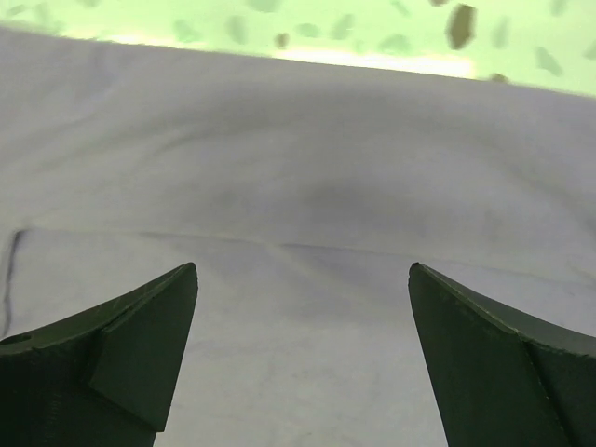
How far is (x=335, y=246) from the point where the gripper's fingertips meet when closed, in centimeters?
8.0

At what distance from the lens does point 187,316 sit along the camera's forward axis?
13.6 centimetres

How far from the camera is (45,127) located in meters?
0.211

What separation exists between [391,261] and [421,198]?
0.139 ft

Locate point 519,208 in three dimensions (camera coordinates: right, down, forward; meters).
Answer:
(0.125, -0.012, 0.212)

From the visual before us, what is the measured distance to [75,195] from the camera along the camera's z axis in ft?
0.734

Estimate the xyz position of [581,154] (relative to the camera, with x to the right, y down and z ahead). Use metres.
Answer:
(0.153, -0.042, 0.201)

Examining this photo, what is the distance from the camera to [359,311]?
240 mm

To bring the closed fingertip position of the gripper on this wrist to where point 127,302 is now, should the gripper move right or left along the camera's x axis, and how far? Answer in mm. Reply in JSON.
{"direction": "left", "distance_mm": 48}

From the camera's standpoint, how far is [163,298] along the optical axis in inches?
4.48

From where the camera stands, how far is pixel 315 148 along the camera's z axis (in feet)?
0.681

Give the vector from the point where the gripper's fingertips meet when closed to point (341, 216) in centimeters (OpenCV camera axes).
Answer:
(2.3, -2.6, 7.0)

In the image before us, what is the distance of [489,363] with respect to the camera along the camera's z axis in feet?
0.279

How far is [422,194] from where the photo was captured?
21.3 centimetres

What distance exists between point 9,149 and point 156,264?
0.109m

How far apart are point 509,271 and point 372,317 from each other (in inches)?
3.55

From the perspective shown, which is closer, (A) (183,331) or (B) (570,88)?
(A) (183,331)

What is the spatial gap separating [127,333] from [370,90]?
0.544 ft

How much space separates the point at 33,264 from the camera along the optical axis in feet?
0.793

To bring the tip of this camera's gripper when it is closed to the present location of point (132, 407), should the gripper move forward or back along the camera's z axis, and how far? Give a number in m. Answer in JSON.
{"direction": "back", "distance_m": 0.055}

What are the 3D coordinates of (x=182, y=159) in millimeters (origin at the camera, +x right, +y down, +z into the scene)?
(-71, -41, 213)

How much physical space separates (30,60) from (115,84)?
4.8 centimetres

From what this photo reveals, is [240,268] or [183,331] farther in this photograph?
[240,268]

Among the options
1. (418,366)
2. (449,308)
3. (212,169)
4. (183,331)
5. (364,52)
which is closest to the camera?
(449,308)

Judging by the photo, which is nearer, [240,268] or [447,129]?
[447,129]

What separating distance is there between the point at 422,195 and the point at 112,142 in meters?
0.183

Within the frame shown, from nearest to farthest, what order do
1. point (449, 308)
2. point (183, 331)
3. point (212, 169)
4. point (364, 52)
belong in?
point (449, 308), point (183, 331), point (364, 52), point (212, 169)
